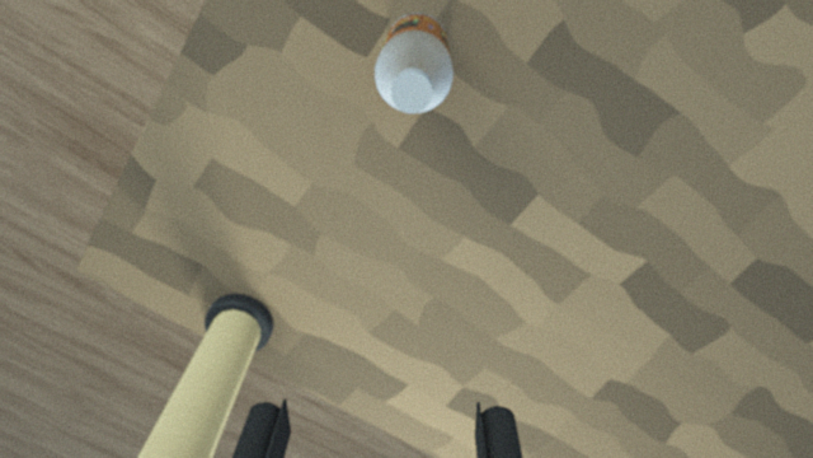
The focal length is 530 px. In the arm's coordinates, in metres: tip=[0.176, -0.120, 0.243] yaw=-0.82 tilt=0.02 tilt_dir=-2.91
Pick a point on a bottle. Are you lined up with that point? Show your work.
Bottle: pixel (414, 61)
Where the gripper would land: (412, 107)
Gap right in the image ≈ 0.000 m
Gap up in the image ≈ 0.027 m
Image right, in the arm's axes = (cos(yaw), sin(yaw)) = (cos(-0.82), sin(-0.82)) = (0.682, -0.731)
Image up, in the arm's axes = (-sin(yaw), cos(yaw)) = (0.731, 0.682)
Move = gap right × image right + gap up × image up = 0.000 × (0.682, -0.731) + 0.027 × (0.731, 0.682) = (0.020, 0.018) m
Target = tip + move = (0.176, -0.120) + (0.020, 0.018) = (0.196, -0.102) m
Length of the move = √(0.020² + 0.018²) = 0.027 m
Lined up (within 0.02 m)? 0.027 ≥ 0.02, so no
